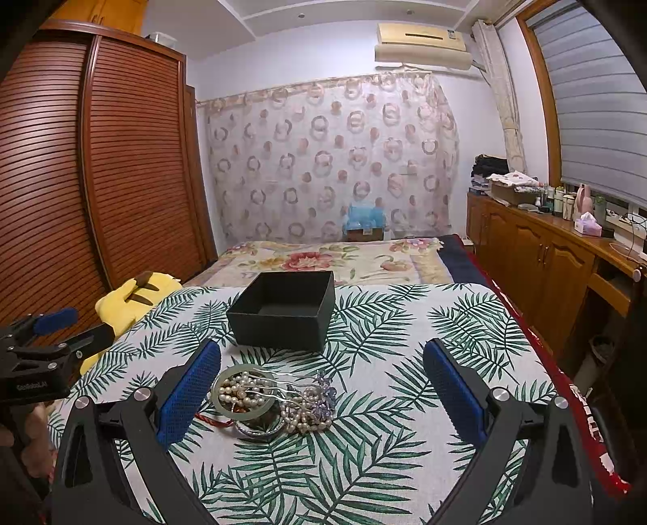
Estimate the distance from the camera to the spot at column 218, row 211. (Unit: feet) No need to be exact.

7 feet

